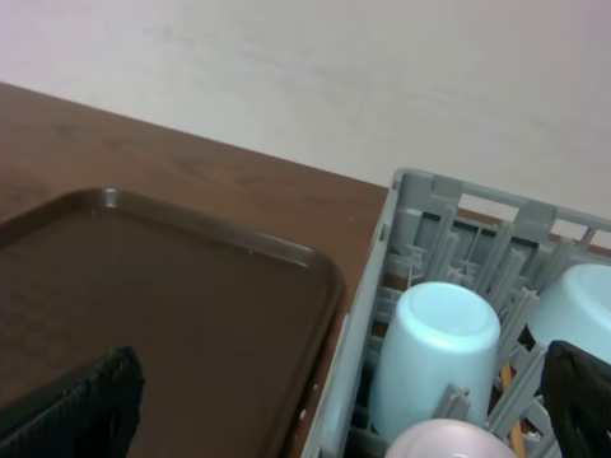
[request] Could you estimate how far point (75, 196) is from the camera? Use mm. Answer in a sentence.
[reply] The range from the camera to point (75, 196) is 438 mm.
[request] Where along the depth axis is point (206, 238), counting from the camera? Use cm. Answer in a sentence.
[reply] The estimated depth of point (206, 238) from the camera is 42.5 cm.
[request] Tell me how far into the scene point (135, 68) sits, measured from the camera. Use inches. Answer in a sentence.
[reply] Along the camera's viewing axis, point (135, 68) is 25.4 in out.
